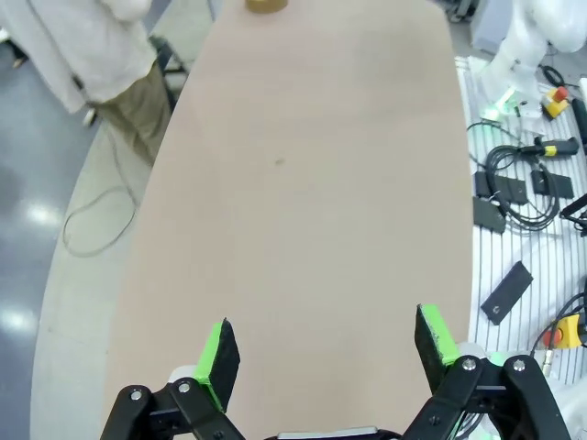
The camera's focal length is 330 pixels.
Measured from the camera, point <260, 386> sits behind point <198, 385> by 37.3 cm.
The camera sees point <560, 76> at a depth of 179.9 cm.
Point <262, 232> has a depth from the camera of 54.2 cm.
Point <18, 241> has a depth from the camera of 150.8 cm.
The image puts point <389, 236> at a depth of 52.8 cm.
